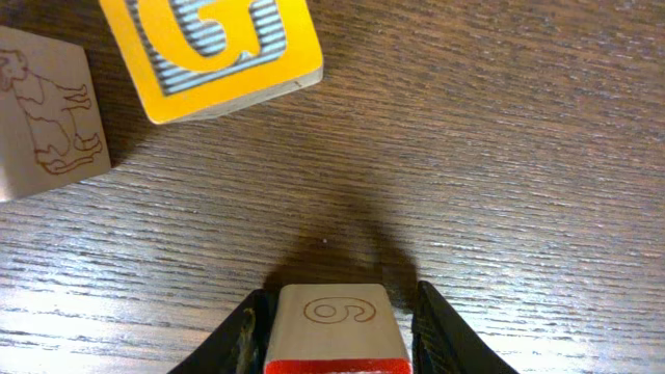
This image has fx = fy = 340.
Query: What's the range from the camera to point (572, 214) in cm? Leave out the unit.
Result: 9.7
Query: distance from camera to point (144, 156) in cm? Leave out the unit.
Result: 9.0
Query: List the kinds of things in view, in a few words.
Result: Toy blocks, dark gripper fingers, brown wood-grain surface
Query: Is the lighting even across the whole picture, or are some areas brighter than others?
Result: Uneven, brighter towards the bottom
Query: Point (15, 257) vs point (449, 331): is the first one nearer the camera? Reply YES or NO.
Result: NO
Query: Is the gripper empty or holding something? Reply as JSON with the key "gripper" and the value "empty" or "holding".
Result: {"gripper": "holding"}
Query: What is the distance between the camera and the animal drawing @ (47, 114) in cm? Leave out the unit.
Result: 6.9
